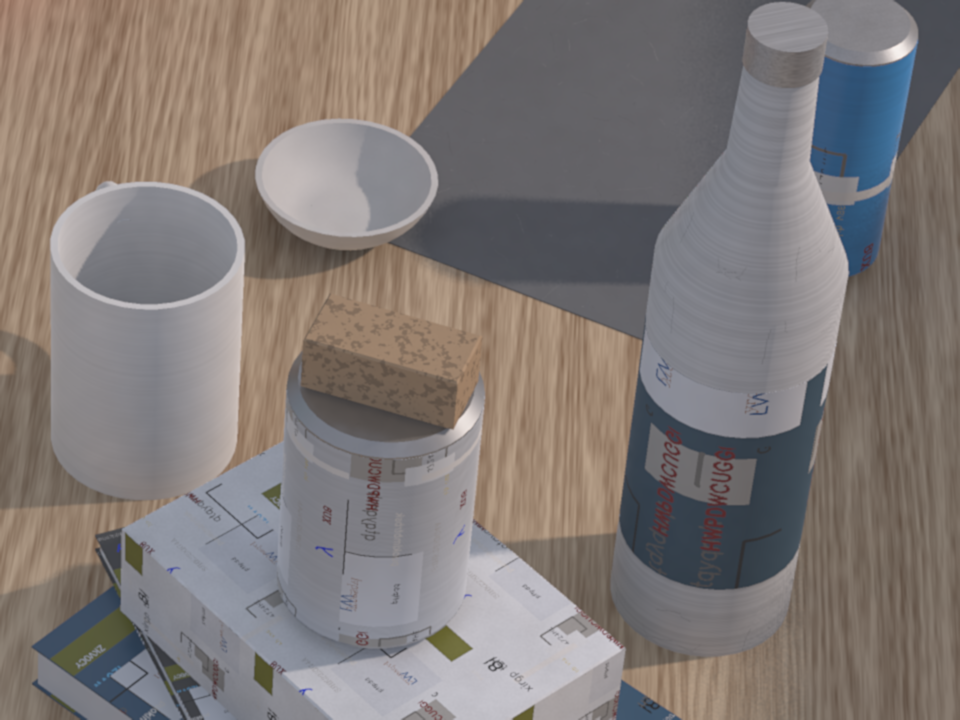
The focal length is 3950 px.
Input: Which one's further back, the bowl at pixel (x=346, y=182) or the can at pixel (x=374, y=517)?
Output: bowl
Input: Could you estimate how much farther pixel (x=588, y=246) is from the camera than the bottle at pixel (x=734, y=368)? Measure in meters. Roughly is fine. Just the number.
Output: 0.3
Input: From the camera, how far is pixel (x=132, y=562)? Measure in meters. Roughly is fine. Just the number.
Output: 1.6
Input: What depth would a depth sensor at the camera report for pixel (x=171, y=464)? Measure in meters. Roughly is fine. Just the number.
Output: 1.7
